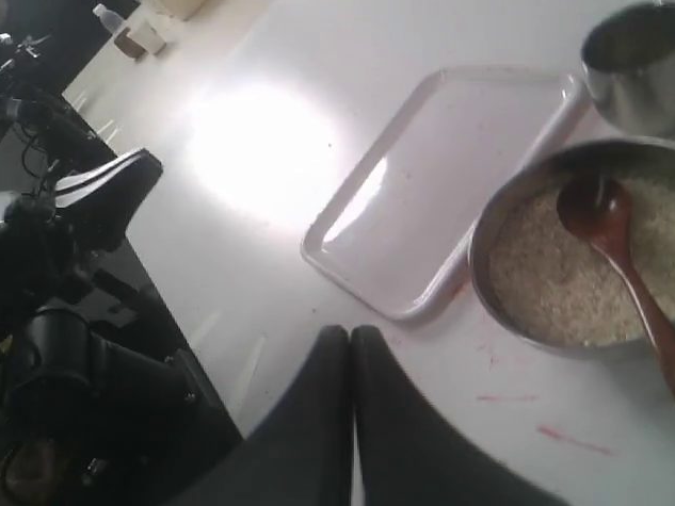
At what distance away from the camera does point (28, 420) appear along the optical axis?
416 mm

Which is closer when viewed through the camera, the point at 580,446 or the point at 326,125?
the point at 580,446

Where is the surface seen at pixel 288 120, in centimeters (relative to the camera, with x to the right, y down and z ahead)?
(-7.1, -19.2, 75.5)

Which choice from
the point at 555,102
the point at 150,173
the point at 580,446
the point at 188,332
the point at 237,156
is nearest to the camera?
the point at 580,446

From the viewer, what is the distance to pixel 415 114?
574 mm

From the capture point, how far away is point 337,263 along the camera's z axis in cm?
51.5

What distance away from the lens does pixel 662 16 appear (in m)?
0.340

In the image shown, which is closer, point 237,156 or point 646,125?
point 646,125

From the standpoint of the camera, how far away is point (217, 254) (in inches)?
26.09

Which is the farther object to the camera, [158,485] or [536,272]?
[158,485]

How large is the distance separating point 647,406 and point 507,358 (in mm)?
85

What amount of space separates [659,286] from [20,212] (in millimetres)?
393

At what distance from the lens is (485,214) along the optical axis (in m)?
0.348

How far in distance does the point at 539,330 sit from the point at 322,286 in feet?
0.793

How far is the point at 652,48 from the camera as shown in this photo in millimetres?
345

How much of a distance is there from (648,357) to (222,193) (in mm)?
579

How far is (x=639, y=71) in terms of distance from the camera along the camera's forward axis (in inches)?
13.12

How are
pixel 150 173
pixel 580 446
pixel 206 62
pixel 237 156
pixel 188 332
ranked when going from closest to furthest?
pixel 580 446 < pixel 150 173 < pixel 188 332 < pixel 237 156 < pixel 206 62

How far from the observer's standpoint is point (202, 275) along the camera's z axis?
2.148ft

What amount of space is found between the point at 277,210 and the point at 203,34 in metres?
0.877

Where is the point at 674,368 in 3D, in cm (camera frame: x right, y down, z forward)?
(14.2, 4.8, 22.6)

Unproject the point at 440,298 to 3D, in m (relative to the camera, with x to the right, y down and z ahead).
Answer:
(0.081, 0.036, 0.417)

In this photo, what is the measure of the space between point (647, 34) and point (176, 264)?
1.904 ft
